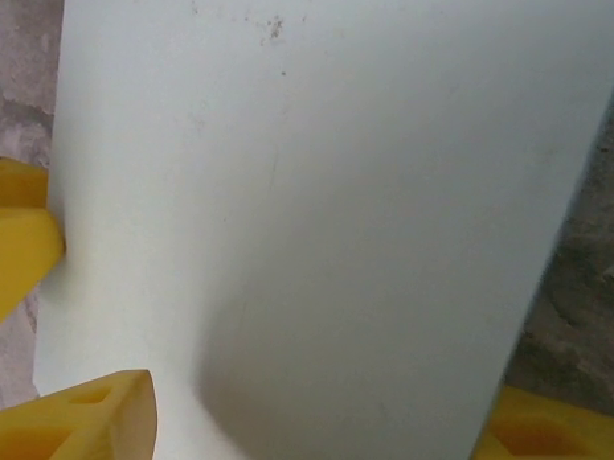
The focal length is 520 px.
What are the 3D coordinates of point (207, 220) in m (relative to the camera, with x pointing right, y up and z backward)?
(-0.019, 0.002, -0.095)

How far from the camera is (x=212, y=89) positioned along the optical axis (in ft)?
0.30

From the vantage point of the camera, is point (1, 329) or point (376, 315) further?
point (1, 329)

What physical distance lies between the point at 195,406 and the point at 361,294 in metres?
0.05

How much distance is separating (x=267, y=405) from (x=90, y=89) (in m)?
0.09

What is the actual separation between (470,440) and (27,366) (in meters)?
0.33

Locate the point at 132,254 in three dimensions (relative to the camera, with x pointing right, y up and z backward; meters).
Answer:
(-0.040, -0.006, -0.118)

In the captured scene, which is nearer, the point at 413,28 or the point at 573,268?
the point at 413,28

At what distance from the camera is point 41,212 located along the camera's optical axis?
0.14m

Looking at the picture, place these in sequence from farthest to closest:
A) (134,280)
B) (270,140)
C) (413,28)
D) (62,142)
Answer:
(62,142)
(134,280)
(270,140)
(413,28)

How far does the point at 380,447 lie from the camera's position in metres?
0.07

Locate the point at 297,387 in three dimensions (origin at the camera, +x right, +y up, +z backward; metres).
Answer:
(-0.002, -0.024, -0.080)

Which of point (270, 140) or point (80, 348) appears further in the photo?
point (80, 348)

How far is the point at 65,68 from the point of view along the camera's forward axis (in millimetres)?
137

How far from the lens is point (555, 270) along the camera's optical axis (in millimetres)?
93

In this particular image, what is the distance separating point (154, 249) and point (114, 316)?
2.9cm

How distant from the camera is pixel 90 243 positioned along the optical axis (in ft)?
0.45

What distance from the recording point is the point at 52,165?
151 mm

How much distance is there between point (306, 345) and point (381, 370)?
0.043 feet

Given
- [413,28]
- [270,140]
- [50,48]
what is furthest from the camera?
[50,48]

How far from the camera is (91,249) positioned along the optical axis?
135mm

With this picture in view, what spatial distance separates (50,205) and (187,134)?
81mm

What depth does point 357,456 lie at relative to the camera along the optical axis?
0.07 meters
